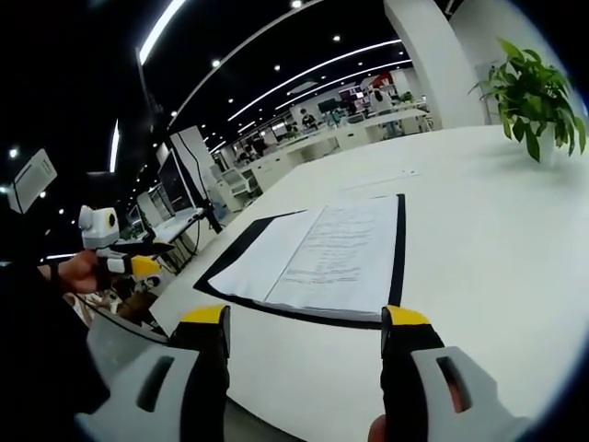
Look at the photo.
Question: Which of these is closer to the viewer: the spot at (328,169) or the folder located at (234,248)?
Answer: the folder located at (234,248)

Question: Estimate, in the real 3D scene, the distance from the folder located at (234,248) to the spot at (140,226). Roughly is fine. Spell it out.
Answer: forty-nine inches

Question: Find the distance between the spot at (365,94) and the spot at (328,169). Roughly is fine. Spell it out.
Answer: one hundred eighty-seven inches

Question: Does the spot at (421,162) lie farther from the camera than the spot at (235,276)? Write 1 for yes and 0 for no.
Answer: 1

